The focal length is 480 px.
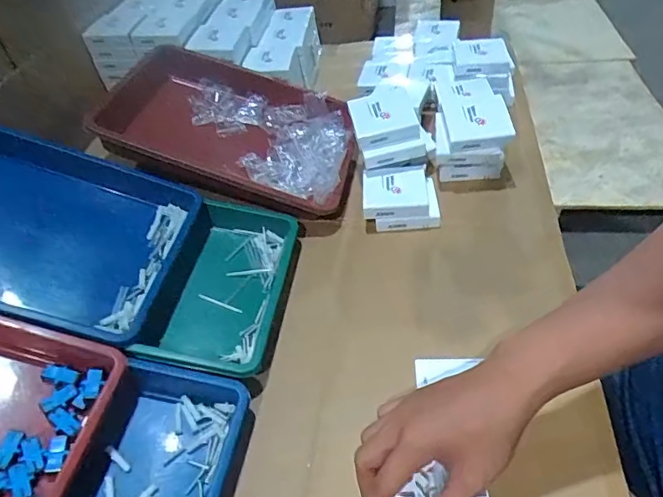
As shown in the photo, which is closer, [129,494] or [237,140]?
[129,494]

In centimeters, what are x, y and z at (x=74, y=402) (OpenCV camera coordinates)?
(-23.8, 14.3, 44.5)

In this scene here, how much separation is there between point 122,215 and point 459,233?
0.442 m

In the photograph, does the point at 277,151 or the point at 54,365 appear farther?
the point at 277,151

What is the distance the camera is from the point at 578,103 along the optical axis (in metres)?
1.920

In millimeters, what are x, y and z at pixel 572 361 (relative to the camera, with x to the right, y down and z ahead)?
(177, 83, 353)

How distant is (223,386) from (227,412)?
26 mm

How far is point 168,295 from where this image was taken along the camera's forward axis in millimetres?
545

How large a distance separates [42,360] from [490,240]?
518 mm

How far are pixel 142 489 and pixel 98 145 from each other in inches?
16.95

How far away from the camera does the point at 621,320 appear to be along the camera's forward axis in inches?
13.97

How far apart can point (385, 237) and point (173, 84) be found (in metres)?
0.408

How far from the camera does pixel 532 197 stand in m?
0.646

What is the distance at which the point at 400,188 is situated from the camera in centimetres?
64.8

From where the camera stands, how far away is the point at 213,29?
0.779 m

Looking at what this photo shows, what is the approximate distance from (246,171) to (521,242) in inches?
14.85

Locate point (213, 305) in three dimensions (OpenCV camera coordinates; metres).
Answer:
(-0.137, 0.066, 0.557)

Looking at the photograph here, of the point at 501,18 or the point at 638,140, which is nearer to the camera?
the point at 638,140

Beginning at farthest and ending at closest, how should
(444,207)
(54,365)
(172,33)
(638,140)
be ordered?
(638,140) → (172,33) → (444,207) → (54,365)

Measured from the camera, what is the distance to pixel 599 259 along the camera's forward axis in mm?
1531

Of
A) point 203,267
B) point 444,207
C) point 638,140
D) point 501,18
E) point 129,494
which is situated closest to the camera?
point 129,494

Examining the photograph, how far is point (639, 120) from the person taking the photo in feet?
5.952

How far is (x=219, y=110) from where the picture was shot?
0.739 meters
